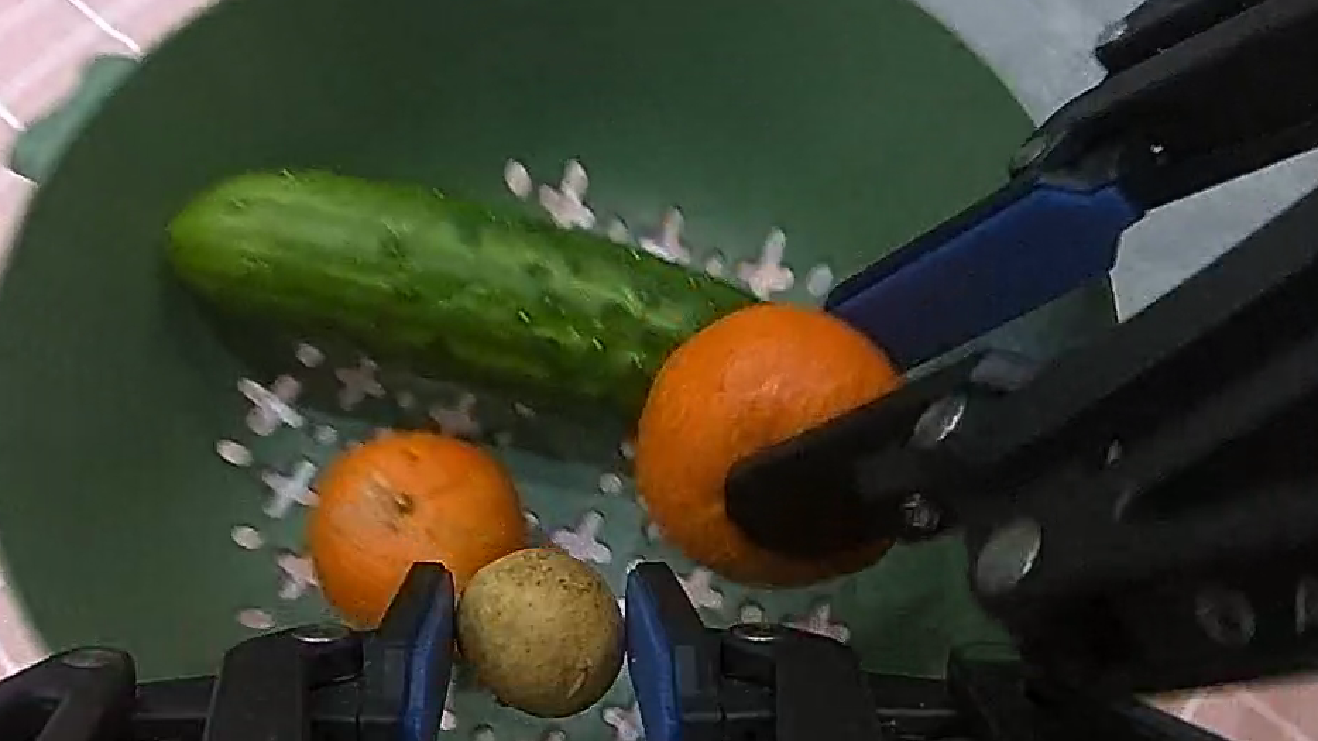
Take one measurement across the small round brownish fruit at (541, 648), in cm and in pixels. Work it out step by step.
Actual span ≈ 2.4 cm
Edges: (541, 546), (541, 717)
Span in pixels = 717 − 546 = 171 px
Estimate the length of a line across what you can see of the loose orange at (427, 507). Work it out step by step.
Actual span ≈ 3.9 cm
Edges: (310, 558), (507, 473)
Span in pixels = √((507 − 310)² + (558 − 473)²) = 215 px
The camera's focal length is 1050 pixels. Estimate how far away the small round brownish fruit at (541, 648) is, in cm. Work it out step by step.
Distance = focal length × actual span ÷ span in pixels = 1050 × 2.4 ÷ 171 = 14.7 cm
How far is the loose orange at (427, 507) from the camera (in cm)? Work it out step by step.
Distance = focal length × actual span ÷ span in pixels = 1050 × 3.9 ÷ 215 = 19.0 cm
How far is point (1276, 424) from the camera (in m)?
0.057
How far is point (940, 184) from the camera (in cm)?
19.1
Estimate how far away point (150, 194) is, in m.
0.206
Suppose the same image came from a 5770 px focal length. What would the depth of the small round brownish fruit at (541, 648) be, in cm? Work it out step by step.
Distance = focal length × actual span ÷ span in pixels = 5770 × 2.4 ÷ 171 = 81.0 cm
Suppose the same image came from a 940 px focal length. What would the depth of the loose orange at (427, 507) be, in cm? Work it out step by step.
Distance = focal length × actual span ÷ span in pixels = 940 × 3.9 ÷ 215 = 17.1 cm
